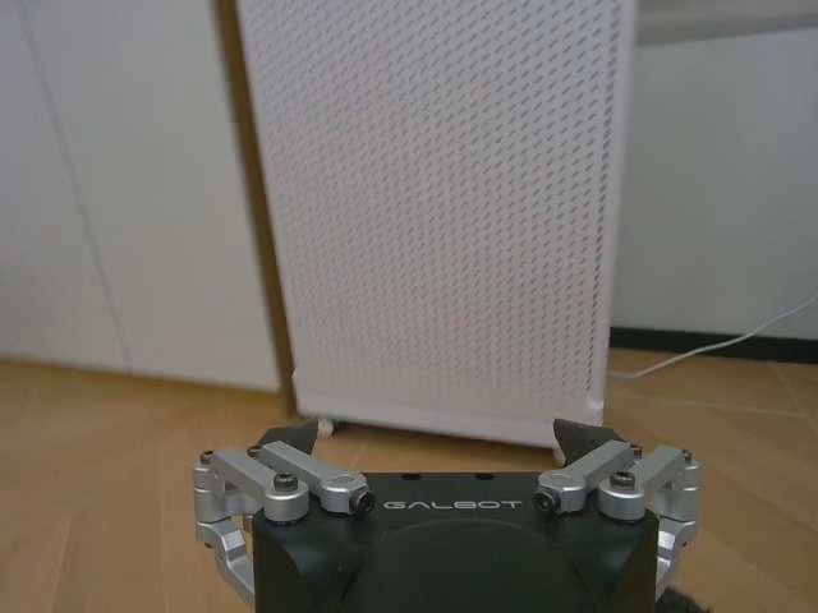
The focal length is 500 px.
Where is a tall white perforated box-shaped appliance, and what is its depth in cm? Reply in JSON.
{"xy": [441, 134], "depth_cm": 70.0}
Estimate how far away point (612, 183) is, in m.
0.664
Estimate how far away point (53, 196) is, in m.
1.012
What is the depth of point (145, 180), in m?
0.923
